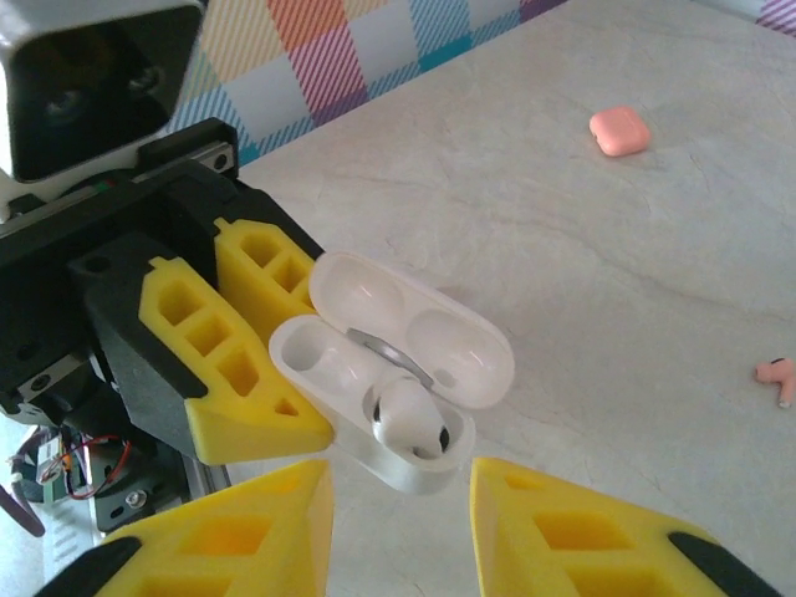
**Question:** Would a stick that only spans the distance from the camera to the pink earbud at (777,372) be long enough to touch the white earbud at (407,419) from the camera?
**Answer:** Yes.

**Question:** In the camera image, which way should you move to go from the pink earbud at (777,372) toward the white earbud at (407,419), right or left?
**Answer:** Left.

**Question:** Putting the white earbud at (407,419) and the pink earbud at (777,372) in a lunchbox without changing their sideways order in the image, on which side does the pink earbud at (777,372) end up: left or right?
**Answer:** Right.

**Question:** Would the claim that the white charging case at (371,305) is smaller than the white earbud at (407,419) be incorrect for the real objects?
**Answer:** Yes.

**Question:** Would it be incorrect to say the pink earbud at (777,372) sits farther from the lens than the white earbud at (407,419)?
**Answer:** No.

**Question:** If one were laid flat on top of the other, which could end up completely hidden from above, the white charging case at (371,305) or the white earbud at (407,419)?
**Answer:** The white earbud.

